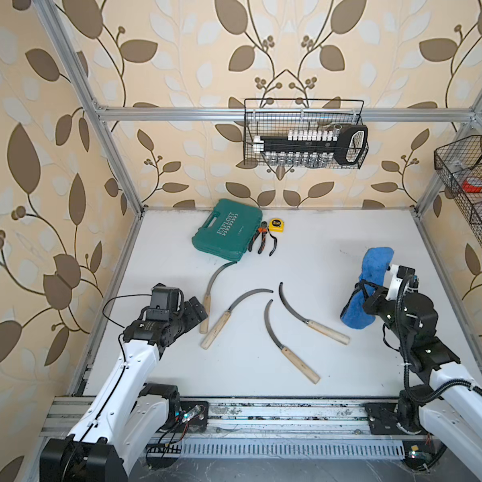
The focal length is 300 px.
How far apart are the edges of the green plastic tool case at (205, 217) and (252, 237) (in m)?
0.216
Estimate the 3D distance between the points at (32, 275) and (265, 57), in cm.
82.9
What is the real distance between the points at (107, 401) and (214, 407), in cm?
39.0
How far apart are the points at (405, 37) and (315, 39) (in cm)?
23.9
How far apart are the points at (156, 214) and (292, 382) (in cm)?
83.4
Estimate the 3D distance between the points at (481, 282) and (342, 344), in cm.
49.4
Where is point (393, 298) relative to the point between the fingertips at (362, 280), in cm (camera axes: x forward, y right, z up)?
-9.6, 4.1, -3.1
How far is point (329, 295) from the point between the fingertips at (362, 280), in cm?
17.5
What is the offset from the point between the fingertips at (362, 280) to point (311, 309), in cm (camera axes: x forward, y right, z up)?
11.8, -12.2, -11.0
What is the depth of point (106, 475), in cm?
38.8
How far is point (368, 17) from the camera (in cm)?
75.1
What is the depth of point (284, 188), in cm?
119.9
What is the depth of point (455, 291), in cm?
104.1
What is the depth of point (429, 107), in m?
0.928
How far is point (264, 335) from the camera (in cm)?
89.6
